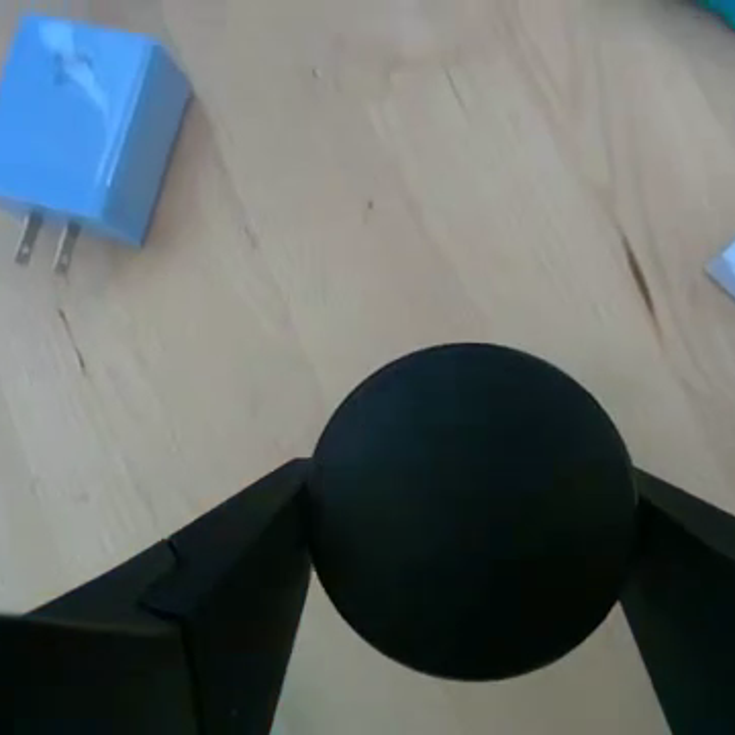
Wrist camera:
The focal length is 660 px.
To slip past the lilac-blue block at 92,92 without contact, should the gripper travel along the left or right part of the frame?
right
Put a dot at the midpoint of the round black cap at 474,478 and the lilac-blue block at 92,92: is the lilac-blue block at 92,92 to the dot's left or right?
left
